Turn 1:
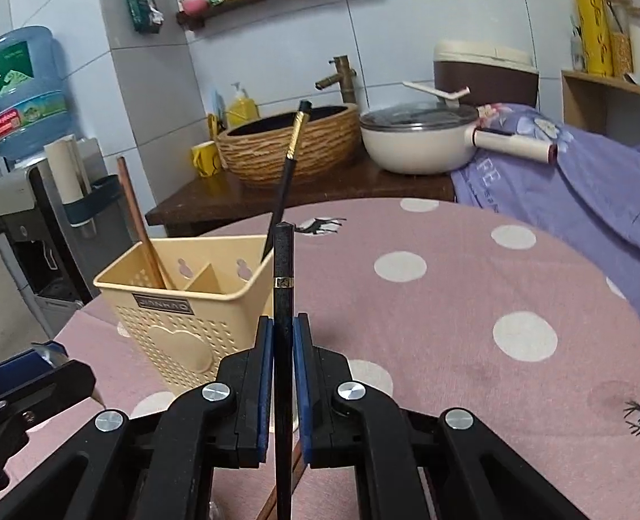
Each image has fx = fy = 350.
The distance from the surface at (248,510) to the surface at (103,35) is 106.3 cm.
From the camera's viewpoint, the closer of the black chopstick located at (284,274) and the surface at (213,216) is the black chopstick located at (284,274).
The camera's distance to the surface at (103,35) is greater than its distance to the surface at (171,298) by 46.4 cm.
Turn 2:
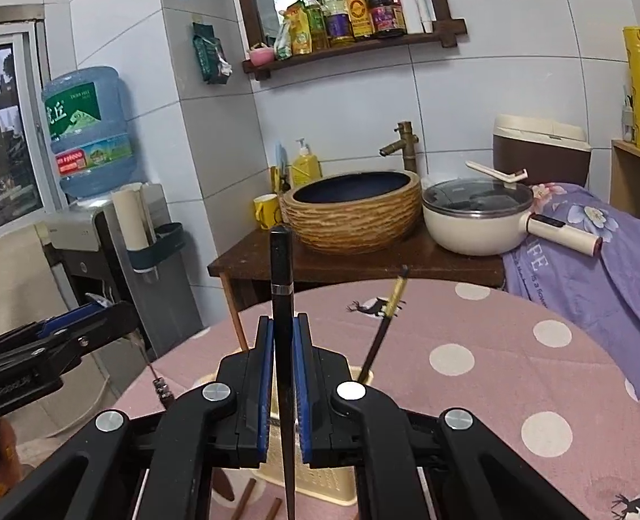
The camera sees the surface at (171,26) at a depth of 76.9 cm.
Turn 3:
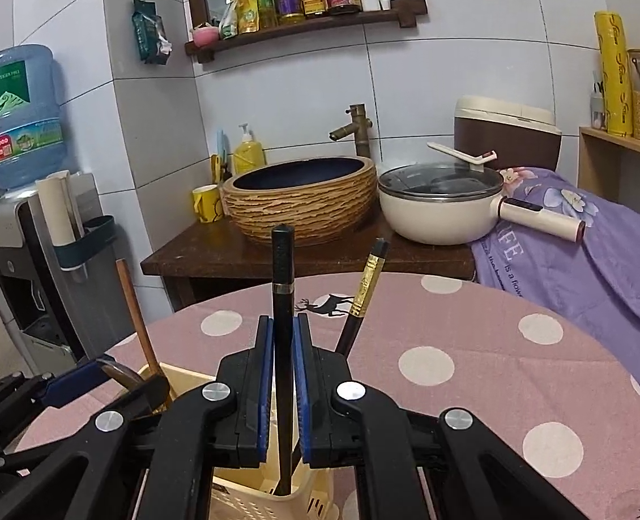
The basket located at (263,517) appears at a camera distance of 15.9 cm.
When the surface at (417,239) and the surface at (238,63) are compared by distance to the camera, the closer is the surface at (417,239).
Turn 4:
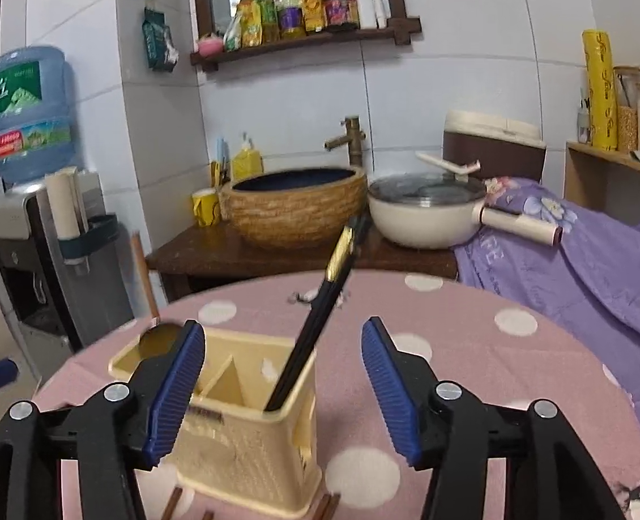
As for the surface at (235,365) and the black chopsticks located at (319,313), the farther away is the surface at (235,365).
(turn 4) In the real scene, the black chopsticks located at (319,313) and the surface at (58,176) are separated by 77.4 cm, point to point.
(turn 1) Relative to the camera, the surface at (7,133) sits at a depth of 61.2 cm.
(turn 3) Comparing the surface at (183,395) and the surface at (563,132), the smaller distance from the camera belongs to the surface at (183,395).
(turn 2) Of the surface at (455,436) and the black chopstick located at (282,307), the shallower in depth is the surface at (455,436).
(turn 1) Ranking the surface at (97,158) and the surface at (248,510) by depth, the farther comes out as the surface at (97,158).
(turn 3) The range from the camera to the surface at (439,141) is 97.9 cm.
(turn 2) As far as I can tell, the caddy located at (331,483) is 29.2 cm from the camera.
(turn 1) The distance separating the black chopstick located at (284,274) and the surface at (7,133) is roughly 102.2 cm.
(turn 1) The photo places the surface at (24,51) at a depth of 54.6 cm.
